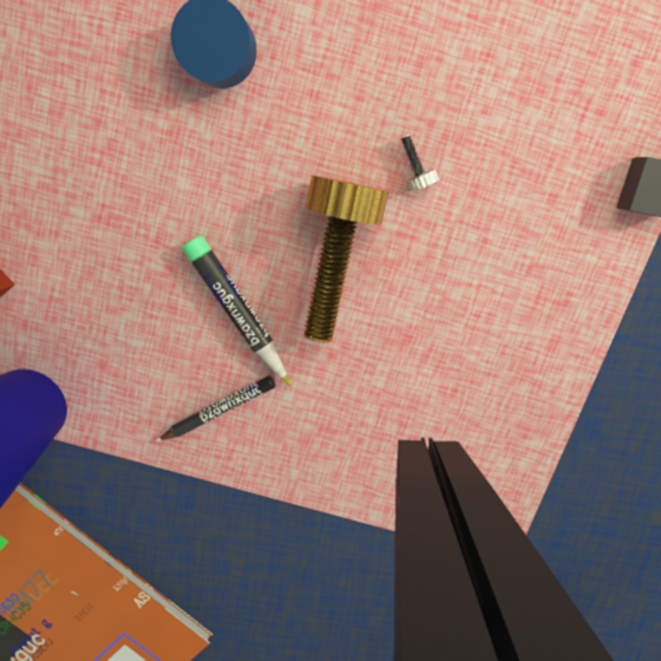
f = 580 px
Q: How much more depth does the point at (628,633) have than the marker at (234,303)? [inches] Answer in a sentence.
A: The depth of the point at (628,633) minus the depth of the marker at (234,303) comes out to 3.2 inches.
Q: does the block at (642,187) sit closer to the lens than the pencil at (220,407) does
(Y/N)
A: Y
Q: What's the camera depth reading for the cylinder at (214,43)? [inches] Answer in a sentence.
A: Relative to the camera, the cylinder at (214,43) sits at a depth of 12.9 inches.
